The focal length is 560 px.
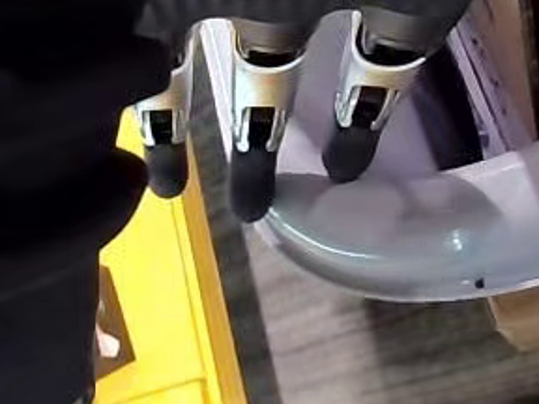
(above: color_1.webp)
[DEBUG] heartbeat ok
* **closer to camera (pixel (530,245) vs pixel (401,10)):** Pixel (401,10)
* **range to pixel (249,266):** 73.6 centimetres
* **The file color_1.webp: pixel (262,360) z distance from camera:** 68.6 centimetres
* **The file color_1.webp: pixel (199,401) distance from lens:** 47.1 centimetres
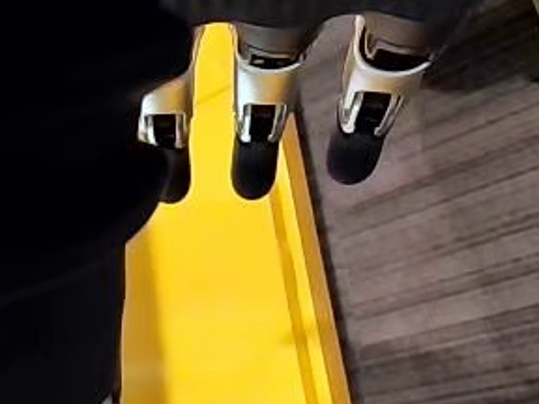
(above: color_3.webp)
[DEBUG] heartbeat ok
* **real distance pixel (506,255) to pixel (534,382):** 13.0 centimetres
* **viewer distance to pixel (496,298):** 61.1 centimetres
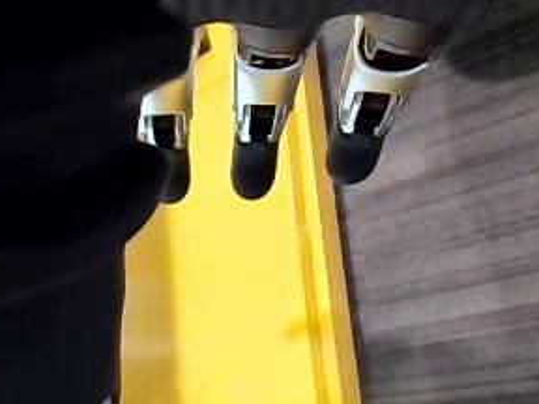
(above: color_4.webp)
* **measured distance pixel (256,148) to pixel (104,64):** 13.6 centimetres
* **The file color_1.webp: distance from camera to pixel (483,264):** 14.5 centimetres
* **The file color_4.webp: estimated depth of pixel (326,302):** 46.8 centimetres
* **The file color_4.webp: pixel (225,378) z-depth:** 46.3 centimetres
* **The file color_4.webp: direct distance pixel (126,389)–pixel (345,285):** 25.5 centimetres
